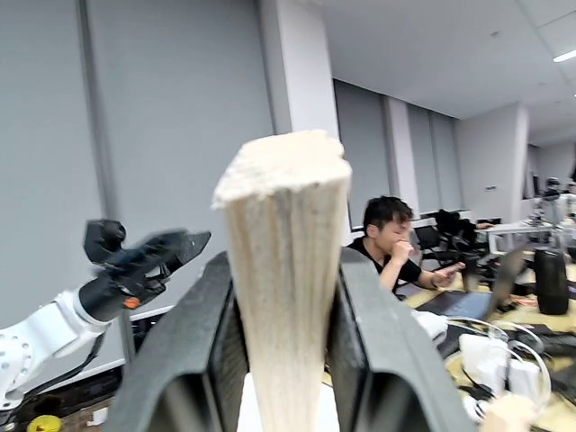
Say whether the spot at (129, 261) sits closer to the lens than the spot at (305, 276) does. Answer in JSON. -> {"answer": false}
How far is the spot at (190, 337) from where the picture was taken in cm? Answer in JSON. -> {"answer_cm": 5.7}
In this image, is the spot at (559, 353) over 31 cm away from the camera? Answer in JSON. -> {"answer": true}
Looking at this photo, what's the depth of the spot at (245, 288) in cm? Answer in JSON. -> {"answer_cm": 6.4}
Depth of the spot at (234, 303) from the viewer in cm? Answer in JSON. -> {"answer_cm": 6.6}
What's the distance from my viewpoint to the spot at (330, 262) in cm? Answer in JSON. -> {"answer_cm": 6.3}
